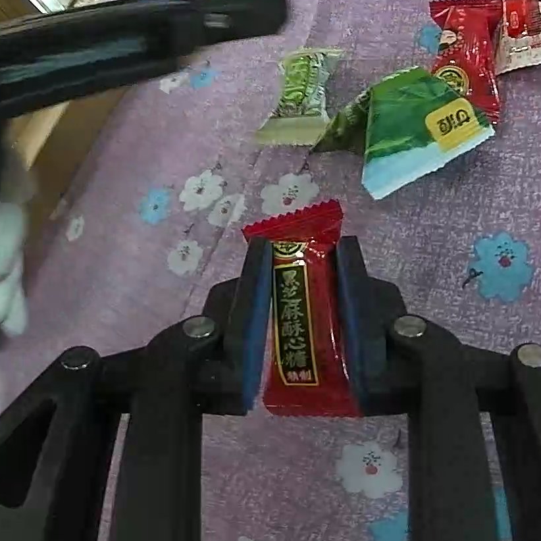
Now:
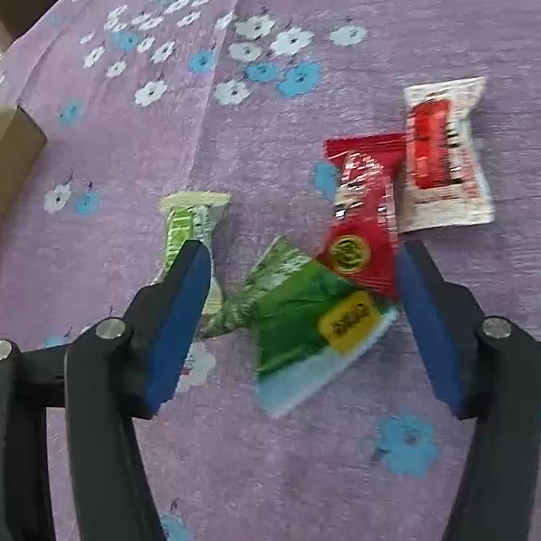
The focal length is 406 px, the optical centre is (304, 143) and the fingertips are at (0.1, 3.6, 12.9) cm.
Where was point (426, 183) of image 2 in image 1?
[518, 33]
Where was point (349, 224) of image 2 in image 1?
[452, 58]
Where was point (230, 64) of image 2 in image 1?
out of view
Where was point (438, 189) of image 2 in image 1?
[529, 37]
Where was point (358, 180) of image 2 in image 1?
[459, 28]
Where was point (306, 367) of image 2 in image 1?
[411, 157]
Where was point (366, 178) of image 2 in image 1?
[466, 27]
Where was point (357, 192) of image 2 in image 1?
[458, 36]
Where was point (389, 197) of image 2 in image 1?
[487, 44]
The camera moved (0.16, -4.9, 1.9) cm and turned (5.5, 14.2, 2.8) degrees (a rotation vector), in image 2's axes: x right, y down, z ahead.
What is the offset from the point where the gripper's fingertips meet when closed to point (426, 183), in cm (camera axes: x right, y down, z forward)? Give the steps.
Same point in image 1: (518, 33)
Lens distortion: too large to triangulate
Estimated depth ≈ 14.8 cm
Right of the camera ≈ 4.6 cm
Down from the camera ≈ 1.5 cm
Offset = (right, down, depth) - fingertips = (4.6, 1.5, 14.8) - (0.1, 3.6, 12.9) = (4.5, -2.1, 1.9) cm
If I closed now, would that point be between the fingertips? no
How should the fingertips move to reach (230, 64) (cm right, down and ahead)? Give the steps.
Same point in image 1: out of view, so can't triangulate
Estimated depth ≈ 24.6 cm
Right of the camera ≈ -4.6 cm
Down from the camera ≈ -4.9 cm
Offset = (right, down, depth) - fingertips = (-4.6, -4.9, 24.6) - (0.1, 3.6, 12.9) = (-4.7, -8.5, 11.7) cm
If I closed now, would that point be between the fingertips? no
